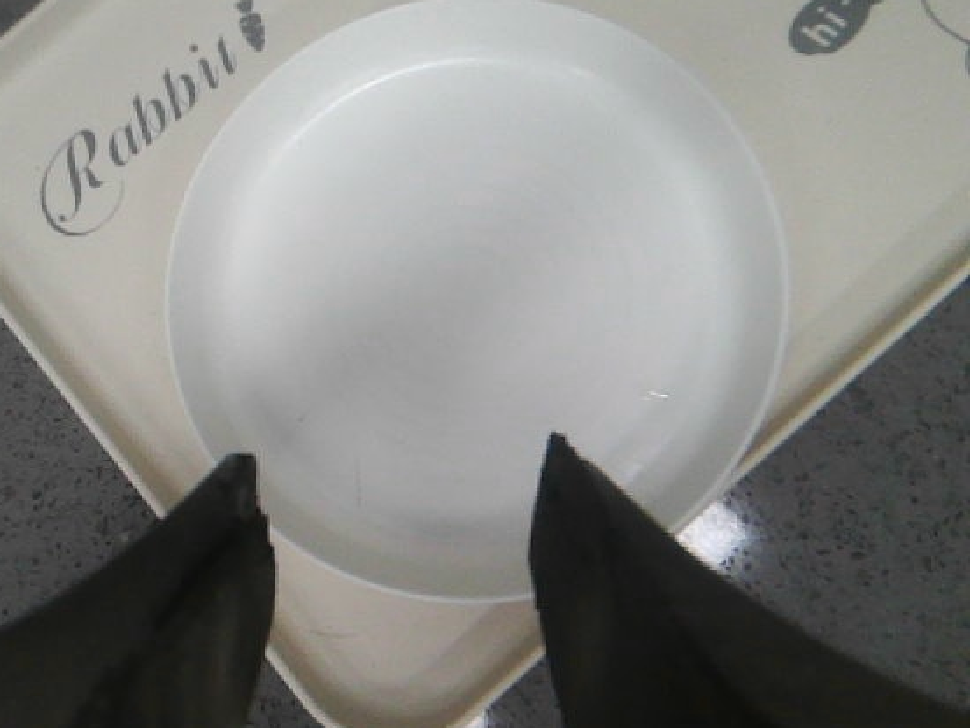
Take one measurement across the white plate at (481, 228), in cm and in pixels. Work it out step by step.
Physical size: about 18.5 cm
Edges: (194, 419), (758, 167)
Size in the image = sqrt((758 - 194)^2 + (419 - 167)^2) = 618 px
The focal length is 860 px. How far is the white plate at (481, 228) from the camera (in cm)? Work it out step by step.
Distance = focal length * physical size / size in the image = 860 * 18.5 / 618 = 25.7 cm
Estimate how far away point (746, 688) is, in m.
0.07
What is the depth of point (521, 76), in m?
0.28
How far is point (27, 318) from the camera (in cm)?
28.3
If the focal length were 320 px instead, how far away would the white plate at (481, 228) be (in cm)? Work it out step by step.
Distance = focal length * physical size / size in the image = 320 * 18.5 / 618 = 9.6 cm
